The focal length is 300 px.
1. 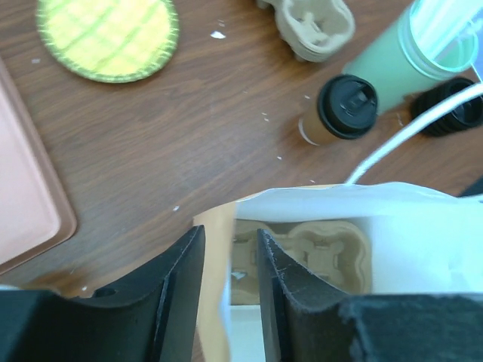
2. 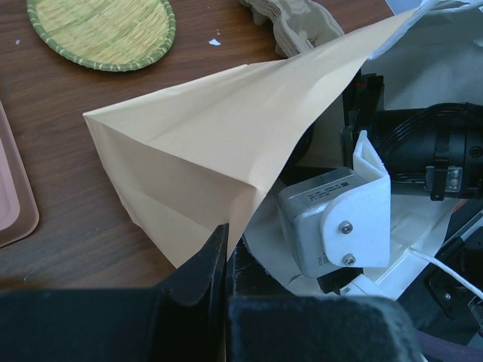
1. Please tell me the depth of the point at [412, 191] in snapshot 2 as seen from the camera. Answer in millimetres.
178 millimeters.
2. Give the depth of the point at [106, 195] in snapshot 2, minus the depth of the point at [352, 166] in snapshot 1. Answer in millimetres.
-145 millimeters.
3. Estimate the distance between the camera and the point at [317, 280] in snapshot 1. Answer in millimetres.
82 millimeters.
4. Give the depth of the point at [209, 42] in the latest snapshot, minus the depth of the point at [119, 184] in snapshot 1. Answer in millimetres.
63 millimeters.
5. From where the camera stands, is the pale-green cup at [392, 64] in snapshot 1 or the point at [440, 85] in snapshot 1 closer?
The pale-green cup at [392, 64] in snapshot 1.
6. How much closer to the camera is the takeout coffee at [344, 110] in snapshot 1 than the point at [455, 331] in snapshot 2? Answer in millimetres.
68 millimeters.
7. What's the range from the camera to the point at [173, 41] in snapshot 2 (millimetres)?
417 millimeters.
